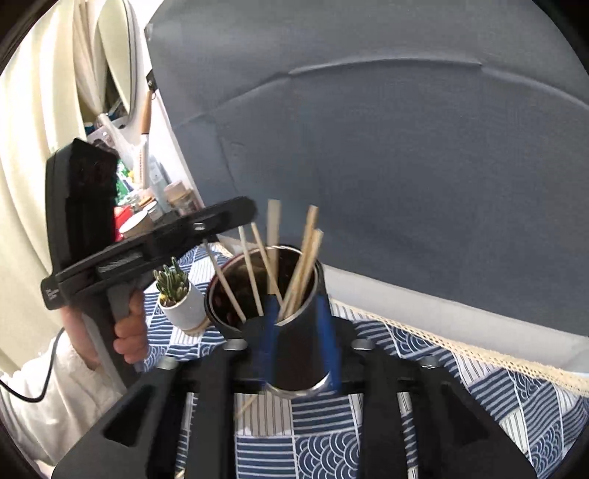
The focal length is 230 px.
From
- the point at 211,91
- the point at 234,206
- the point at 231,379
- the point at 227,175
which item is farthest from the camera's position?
the point at 227,175

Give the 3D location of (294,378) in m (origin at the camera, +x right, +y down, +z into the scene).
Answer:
(0.000, 0.143, 0.203)

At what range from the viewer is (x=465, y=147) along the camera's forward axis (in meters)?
0.15

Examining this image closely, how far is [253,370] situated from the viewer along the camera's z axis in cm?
6.6

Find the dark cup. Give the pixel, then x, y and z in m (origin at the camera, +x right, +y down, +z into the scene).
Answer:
(294, 332), at (0.000, 0.067, 0.156)

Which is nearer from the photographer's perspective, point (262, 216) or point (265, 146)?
point (265, 146)

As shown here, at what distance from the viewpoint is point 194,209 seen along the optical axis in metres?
0.56

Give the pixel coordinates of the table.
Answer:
[479, 398]

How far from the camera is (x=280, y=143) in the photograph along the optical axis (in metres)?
0.29

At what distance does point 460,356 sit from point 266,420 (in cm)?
25.9

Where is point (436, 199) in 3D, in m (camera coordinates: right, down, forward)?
(0.149, -0.043, 0.203)

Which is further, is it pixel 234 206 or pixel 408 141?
pixel 408 141

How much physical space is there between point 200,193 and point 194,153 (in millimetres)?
121

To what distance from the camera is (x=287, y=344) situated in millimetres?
160

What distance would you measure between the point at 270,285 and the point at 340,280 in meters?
0.20

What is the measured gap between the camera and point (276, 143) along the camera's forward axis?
29.2 cm

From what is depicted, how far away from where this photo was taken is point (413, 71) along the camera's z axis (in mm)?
139

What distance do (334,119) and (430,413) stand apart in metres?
0.25

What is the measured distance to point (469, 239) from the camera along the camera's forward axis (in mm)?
199
